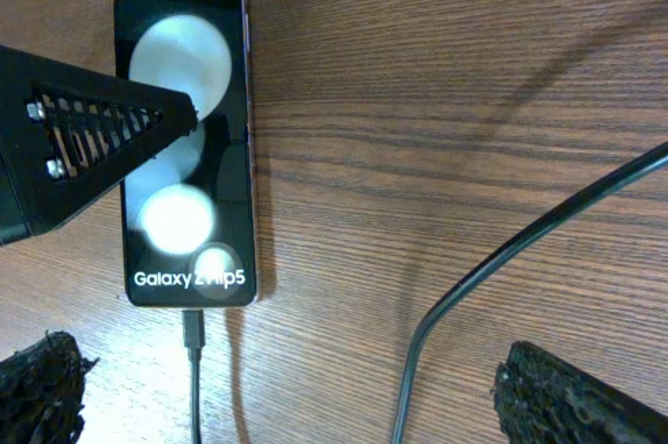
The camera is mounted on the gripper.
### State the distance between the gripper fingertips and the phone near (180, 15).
18.7 centimeters

